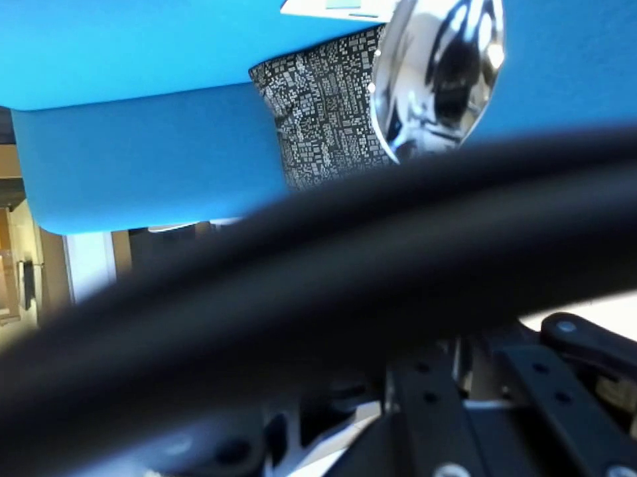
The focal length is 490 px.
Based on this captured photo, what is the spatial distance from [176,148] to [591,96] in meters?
0.884

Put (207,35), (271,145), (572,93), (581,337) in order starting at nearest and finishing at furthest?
(581,337)
(572,93)
(207,35)
(271,145)

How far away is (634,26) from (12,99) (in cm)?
121.4

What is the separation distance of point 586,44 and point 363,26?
0.393 metres

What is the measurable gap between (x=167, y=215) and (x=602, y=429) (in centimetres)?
118.7

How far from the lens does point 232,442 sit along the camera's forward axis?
0.085 meters

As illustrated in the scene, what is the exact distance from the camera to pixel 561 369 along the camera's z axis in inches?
3.79

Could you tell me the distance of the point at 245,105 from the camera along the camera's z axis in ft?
3.790

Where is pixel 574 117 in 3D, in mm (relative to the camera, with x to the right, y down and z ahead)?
(380, -180, 719)

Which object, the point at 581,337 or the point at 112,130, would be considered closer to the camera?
the point at 581,337

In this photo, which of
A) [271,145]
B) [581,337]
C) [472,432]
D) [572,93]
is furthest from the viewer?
[271,145]

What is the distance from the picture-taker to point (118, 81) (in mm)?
1092

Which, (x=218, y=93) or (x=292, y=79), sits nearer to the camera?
(x=292, y=79)

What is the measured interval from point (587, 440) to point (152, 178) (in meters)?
1.218

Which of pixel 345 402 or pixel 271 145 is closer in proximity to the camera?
pixel 345 402

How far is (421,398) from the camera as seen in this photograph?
0.088 m

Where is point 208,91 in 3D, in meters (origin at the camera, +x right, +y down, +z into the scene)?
(-0.262, -0.352, 1.172)

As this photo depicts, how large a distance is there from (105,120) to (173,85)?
211 millimetres

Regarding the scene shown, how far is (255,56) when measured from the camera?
3.297 ft

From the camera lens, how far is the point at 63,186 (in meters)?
1.221

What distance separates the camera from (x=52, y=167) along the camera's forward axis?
122.2 centimetres

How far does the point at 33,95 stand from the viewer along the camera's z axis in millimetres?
1125

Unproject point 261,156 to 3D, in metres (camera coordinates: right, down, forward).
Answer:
(-0.133, -0.192, 1.144)
